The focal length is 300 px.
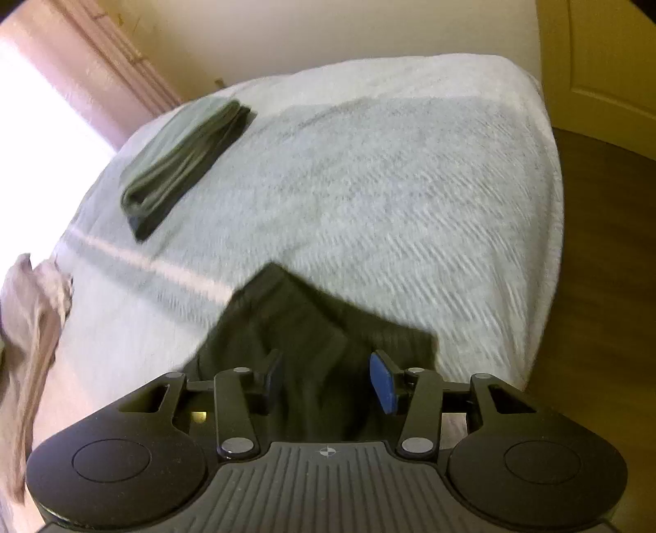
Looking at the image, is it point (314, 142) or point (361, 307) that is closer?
point (361, 307)

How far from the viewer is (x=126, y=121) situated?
1.456 meters

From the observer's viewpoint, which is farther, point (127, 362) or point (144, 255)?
point (144, 255)

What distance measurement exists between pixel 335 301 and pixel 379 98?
0.315 meters

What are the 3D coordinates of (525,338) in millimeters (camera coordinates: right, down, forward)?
(158, 43, 198)

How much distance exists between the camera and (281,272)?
30.4cm

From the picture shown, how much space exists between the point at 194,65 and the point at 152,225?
1.828 meters

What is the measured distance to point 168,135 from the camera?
21.92 inches

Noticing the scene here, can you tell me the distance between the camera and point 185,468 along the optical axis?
1.87 inches

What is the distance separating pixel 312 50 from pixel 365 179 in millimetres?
1440

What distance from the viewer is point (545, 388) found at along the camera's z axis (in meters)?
0.587

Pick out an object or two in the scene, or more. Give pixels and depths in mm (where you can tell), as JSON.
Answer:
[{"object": "pink curtain", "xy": [110, 78], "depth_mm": 1230}, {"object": "brown wooden floor", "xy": [606, 267]}, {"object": "plain cream wall", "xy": [286, 37], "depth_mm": 1214}, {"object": "very bright window", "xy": [37, 122]}, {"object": "yellowish panelled door", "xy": [598, 53]}]

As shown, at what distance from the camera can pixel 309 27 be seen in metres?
1.118

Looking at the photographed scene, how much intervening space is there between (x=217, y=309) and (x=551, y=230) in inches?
14.46

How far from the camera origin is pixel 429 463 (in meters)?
0.053

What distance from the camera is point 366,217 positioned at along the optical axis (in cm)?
29.5

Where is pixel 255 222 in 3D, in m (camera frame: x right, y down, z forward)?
(-0.084, -0.076, 0.377)

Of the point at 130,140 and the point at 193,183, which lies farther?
the point at 130,140
